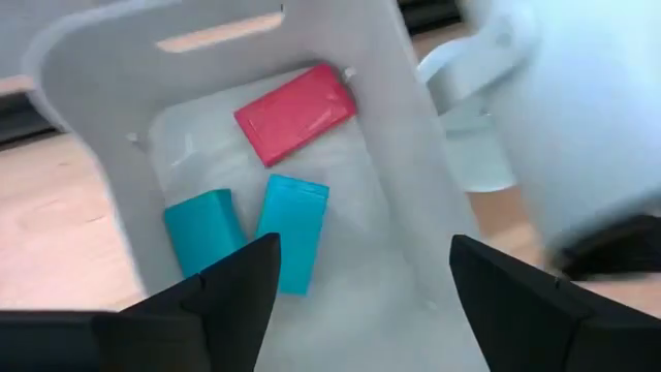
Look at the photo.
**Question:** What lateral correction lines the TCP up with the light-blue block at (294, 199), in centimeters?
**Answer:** 3.1 centimeters left.

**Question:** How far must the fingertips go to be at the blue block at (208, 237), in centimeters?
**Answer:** That's about 9.8 centimeters.

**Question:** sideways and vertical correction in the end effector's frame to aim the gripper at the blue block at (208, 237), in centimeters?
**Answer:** It's 7.5 centimeters left and 2.7 centimeters down in the gripper's frame.

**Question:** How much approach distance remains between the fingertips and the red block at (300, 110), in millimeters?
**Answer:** 95 millimeters along the approach axis.

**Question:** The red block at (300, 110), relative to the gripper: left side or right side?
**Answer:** For the red block at (300, 110), it's left.

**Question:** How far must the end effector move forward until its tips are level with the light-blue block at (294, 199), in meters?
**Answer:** 0.074 meters.

